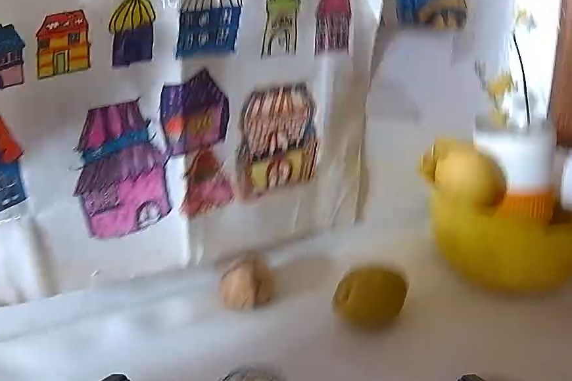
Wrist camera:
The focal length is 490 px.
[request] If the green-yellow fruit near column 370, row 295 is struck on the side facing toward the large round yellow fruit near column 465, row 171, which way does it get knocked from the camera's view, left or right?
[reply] Left.
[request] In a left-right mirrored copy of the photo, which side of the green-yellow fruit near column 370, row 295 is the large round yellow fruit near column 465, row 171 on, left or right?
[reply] Left.
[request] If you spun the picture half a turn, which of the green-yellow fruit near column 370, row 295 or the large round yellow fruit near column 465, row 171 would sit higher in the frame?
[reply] The green-yellow fruit.
